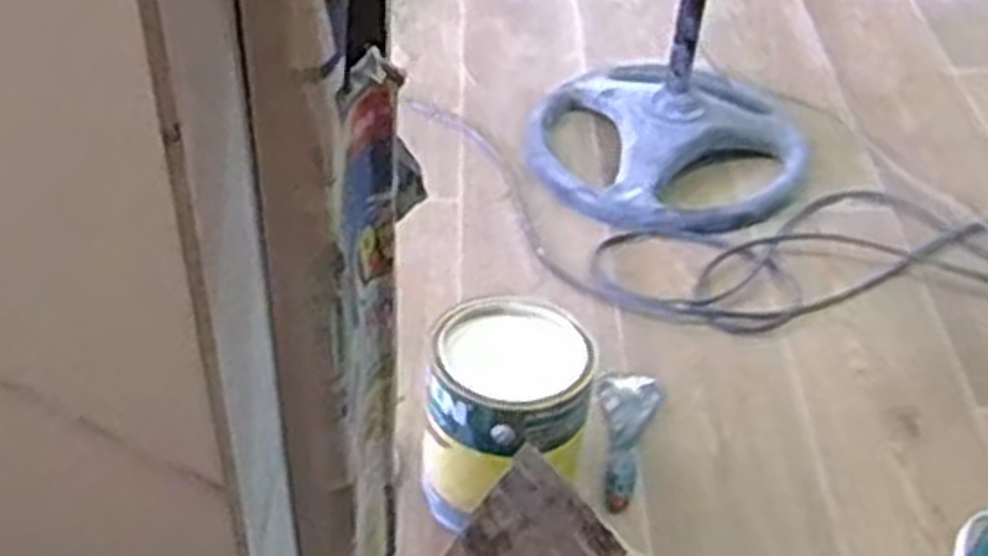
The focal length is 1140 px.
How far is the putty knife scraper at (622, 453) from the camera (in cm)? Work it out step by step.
Endpoints: (622, 374), (622, 513)
Real span ≈ 15.8 cm
Span in the image = 513 − 374 = 139 px
Depth = focal length × real span / span in the image = 1140 × 15.8 / 139 = 129.6 cm
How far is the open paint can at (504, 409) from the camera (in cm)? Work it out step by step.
Endpoints: (463, 304), (463, 528)
Real span ≈ 23.1 cm
Span in the image = 528 − 304 = 224 px
Depth = focal length × real span / span in the image = 1140 × 23.1 / 224 = 117.6 cm
